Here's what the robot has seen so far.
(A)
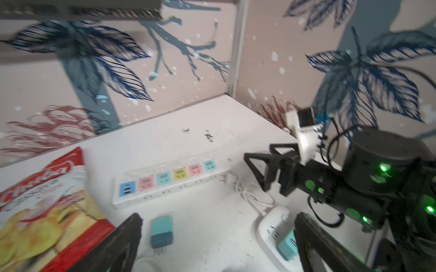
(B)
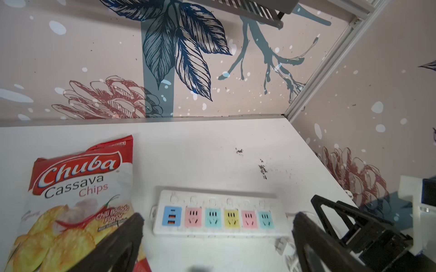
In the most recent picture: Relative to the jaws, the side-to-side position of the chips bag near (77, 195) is 0.235 metres to the left.
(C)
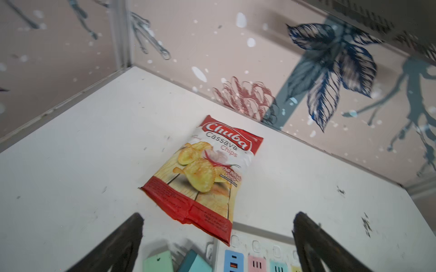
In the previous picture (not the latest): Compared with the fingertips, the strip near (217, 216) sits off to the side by 0.003 metres to the right.
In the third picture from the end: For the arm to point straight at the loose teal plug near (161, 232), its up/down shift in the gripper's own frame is 0.218 metres down.
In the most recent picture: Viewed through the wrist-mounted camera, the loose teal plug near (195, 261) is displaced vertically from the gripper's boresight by 0.189 metres down.
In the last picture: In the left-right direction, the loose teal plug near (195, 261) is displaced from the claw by 0.032 metres to the left.
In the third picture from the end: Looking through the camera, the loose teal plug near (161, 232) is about 0.308 metres away.
